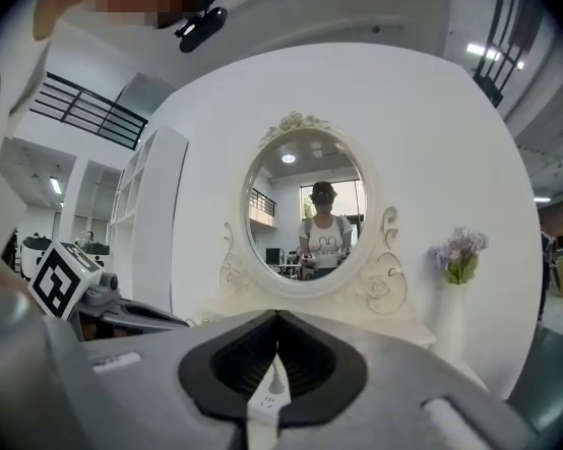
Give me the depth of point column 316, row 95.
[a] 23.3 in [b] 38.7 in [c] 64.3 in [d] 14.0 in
[a]

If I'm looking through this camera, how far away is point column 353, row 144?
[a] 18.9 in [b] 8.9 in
[a]

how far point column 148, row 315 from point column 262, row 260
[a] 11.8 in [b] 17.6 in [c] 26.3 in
[b]

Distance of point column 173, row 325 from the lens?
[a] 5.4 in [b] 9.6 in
[a]

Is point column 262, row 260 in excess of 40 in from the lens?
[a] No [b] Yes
[a]

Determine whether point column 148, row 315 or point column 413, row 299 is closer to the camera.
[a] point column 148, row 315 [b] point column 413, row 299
[a]

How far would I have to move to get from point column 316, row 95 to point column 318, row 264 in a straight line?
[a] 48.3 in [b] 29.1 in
[b]

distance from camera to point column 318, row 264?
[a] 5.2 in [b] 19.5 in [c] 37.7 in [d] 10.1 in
[b]

